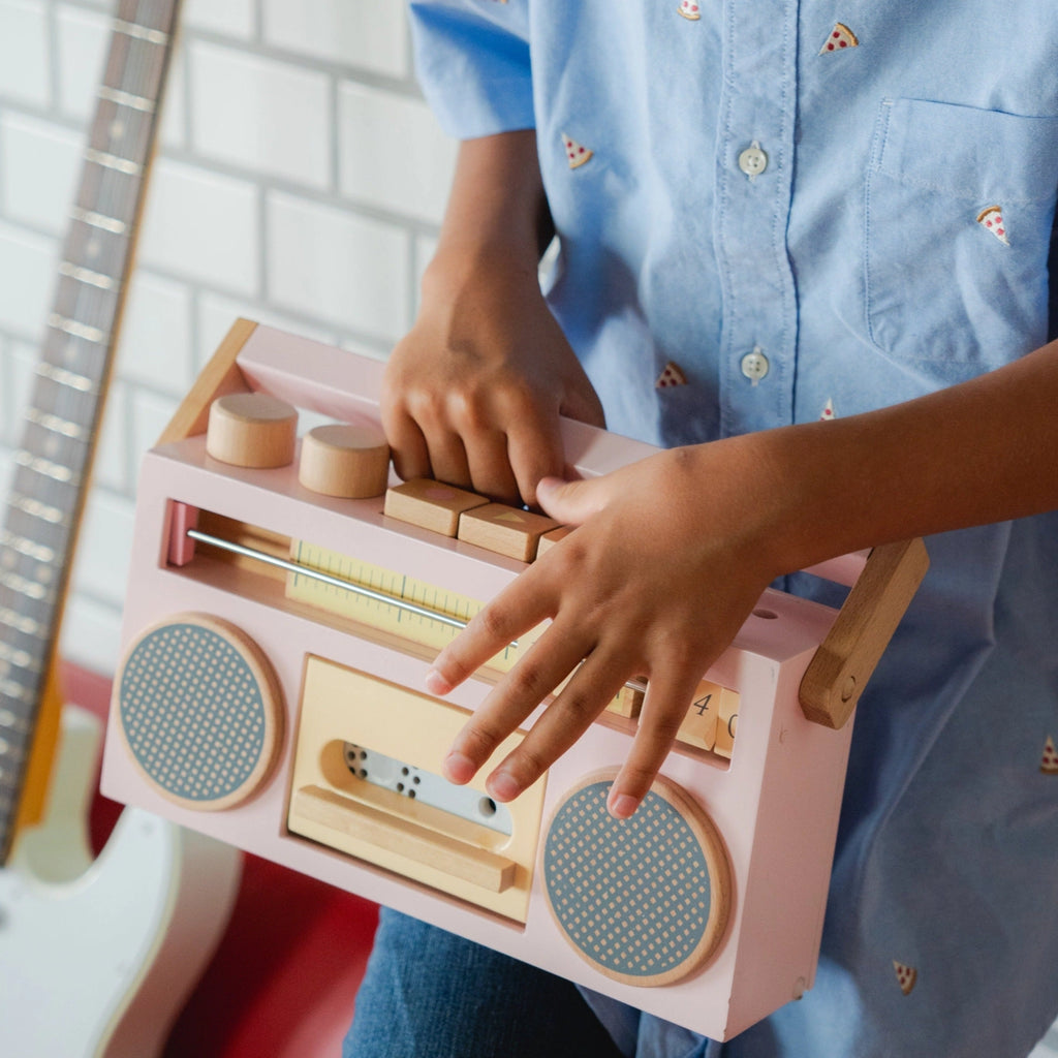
sensor-to-pink wooden toy radio distance:
70.8 centimeters
camera depth of the spot at (682, 902):
65.6 centimeters
estimated depth of the spot at (362, 526):
67.6 centimeters
the spot at (617, 167) camera distance:
80.1 centimeters
depth reading for the spot at (820, 209):
72.7 centimeters
distance between the spot at (362, 526) and the pink wooden toy radio @ (363, 746):
7.9 centimeters
